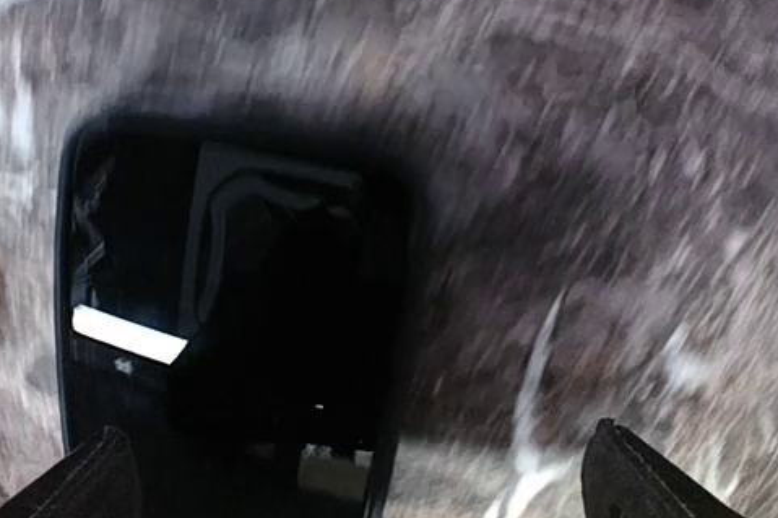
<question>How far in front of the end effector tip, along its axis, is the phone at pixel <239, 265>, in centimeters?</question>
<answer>Around 2.6 cm forward.</answer>
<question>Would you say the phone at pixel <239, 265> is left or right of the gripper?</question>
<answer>Left, judging by the image.</answer>
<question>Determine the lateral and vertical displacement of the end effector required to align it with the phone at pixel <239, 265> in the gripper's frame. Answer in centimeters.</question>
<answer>Shift 2.4 cm left and 2.8 cm up.</answer>
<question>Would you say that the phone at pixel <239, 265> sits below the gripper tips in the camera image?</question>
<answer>No.</answer>
